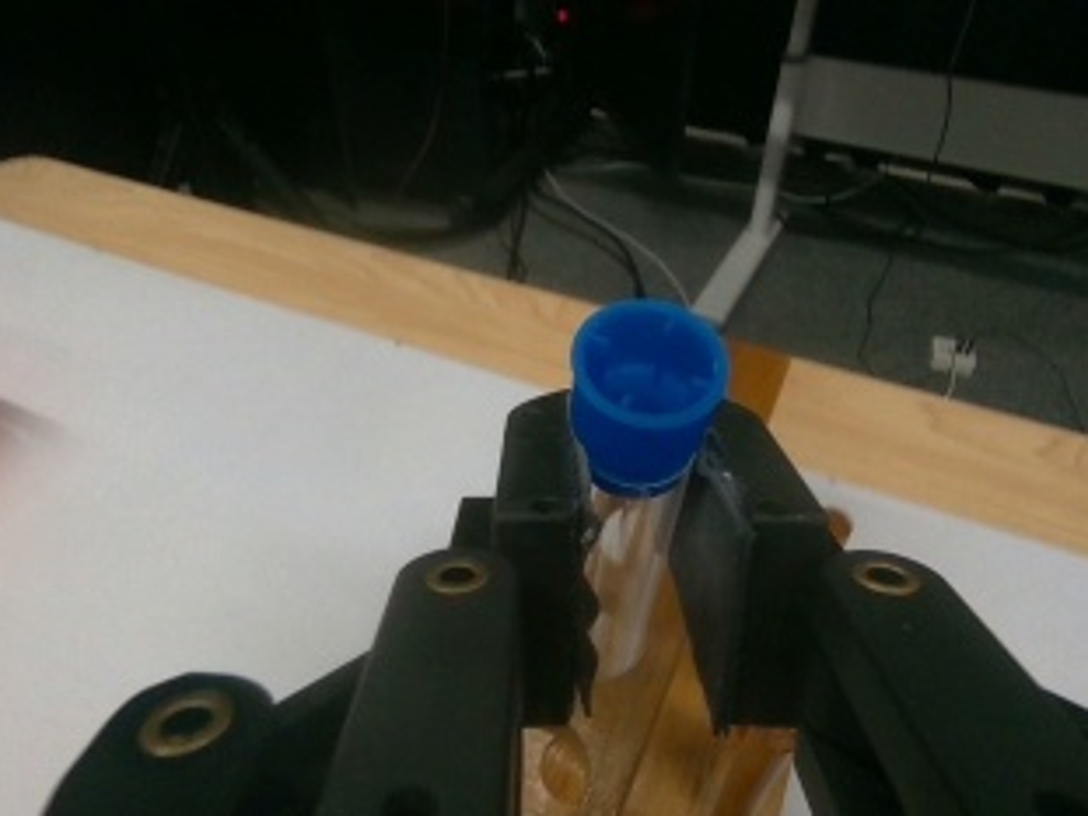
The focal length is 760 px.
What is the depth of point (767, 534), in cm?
7.3
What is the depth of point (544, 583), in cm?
7.6
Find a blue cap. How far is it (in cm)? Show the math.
Pixel: (648, 348)
Edge pixels: (571, 397), (722, 397)
Size in the image = 722 − 571 = 151 px
Physical size ≈ 1.4 cm
Depth = focal length × physical size / size in the image = 760 × 1.4 / 151 = 7.0 cm
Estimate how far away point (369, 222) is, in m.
1.565
